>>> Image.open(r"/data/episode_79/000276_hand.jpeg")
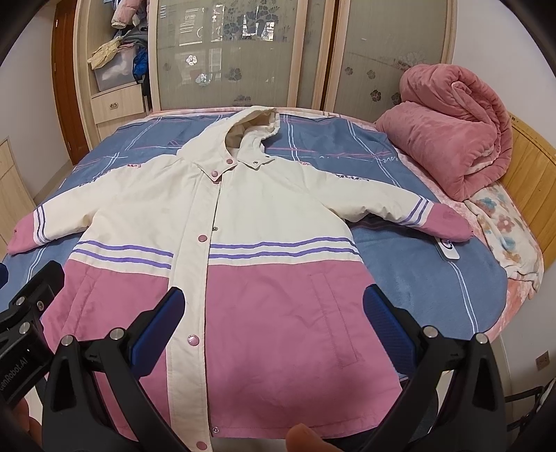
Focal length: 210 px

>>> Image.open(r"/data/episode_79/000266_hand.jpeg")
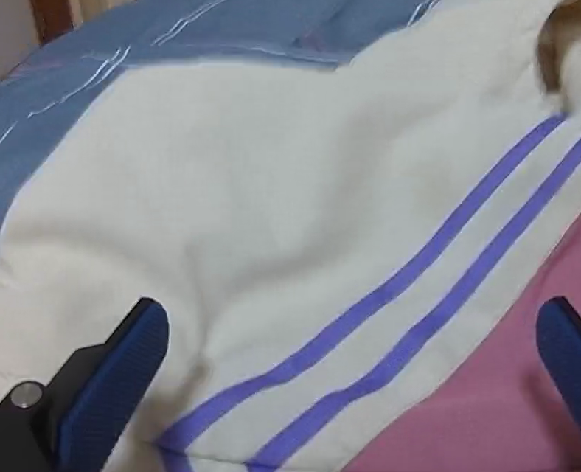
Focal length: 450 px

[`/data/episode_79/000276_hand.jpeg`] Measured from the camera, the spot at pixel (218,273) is 30.4 centimetres away.
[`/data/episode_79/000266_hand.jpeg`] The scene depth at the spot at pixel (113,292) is 16.7 centimetres.
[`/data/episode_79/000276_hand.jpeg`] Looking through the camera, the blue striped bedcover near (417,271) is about 35.0 centimetres away.
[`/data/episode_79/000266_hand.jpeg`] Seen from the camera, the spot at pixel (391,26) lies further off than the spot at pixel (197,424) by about 33.7 centimetres.
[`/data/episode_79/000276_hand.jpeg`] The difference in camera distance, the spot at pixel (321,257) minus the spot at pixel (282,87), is -68.6 centimetres.
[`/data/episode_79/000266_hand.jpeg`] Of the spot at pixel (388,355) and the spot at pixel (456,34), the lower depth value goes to the spot at pixel (388,355).
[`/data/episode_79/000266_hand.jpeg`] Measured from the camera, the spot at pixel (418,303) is 15.8 centimetres away.
